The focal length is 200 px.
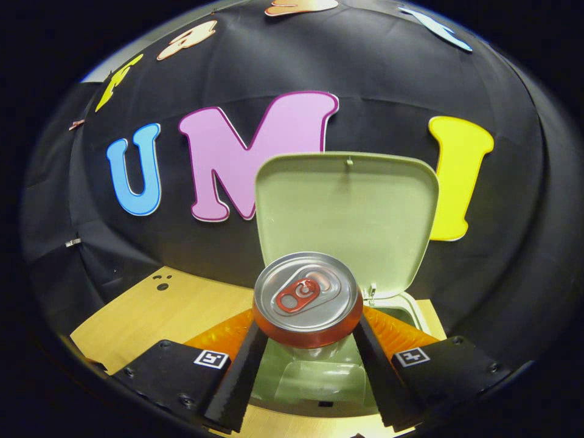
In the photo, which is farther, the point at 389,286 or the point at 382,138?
the point at 382,138

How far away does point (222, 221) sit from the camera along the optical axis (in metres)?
0.45

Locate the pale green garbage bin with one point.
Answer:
[308,377]

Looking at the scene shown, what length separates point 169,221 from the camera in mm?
502

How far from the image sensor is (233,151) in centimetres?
35.7

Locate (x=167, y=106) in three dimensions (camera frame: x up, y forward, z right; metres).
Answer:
(0.323, 0.331, -0.321)

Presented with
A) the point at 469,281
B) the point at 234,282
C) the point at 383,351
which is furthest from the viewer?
the point at 234,282

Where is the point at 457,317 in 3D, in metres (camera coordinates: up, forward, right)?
(-0.407, 0.422, 0.593)

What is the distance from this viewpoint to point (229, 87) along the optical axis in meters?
0.29

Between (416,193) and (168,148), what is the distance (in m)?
0.52

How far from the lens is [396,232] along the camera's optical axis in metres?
0.18

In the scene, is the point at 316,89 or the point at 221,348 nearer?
the point at 221,348

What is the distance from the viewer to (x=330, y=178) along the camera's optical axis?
175 mm

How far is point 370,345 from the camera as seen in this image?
7.4 centimetres

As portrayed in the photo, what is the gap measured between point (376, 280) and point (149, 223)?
0.68m

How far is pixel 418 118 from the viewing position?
0.806 ft

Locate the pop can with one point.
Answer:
(308, 301)

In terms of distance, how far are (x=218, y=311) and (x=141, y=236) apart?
0.45 metres

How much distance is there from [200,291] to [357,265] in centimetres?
65.3
